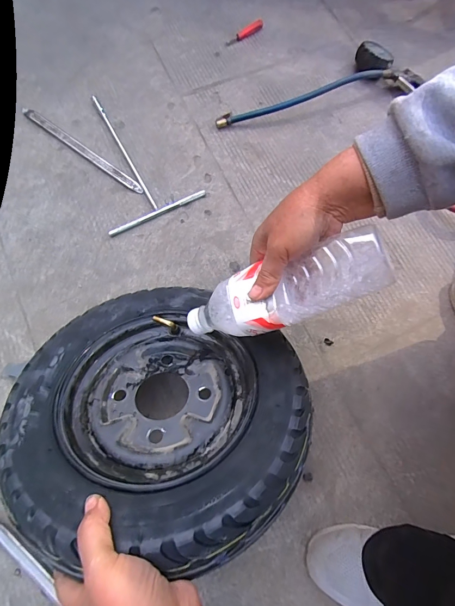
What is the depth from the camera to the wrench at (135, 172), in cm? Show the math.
Edge pixels: (94, 95), (112, 237)
Physical span parallel to the image plane: about 25.8 cm
Apparent span = sqrt((112 - 94)^2 + (237 - 95)^2) = 143 px
Focal length: about 330 px
Distance = focal length * physical span / apparent span = 330 * 25.8 / 143 = 59.5 cm
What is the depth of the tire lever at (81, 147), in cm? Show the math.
Edge pixels: (23, 109), (143, 192)
Physical span parallel to the image plane: about 26.7 cm
Apparent span = sqrt((143 - 23)^2 + (192 - 109)^2) = 146 px
Distance = focal length * physical span / apparent span = 330 * 26.7 / 146 = 60.3 cm
